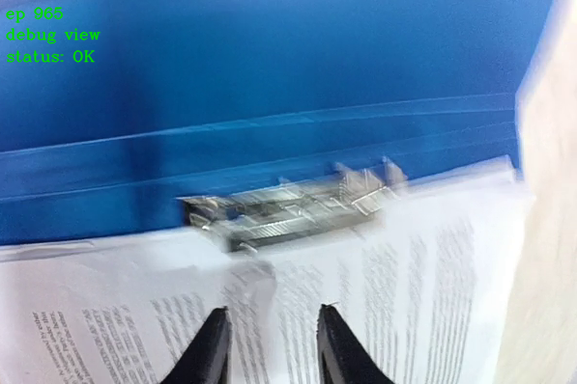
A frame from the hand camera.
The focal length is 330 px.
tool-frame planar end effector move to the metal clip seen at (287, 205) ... 0.006 m to the right, 0.012 m up.
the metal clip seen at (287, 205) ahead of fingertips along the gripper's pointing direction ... 0.048 m.
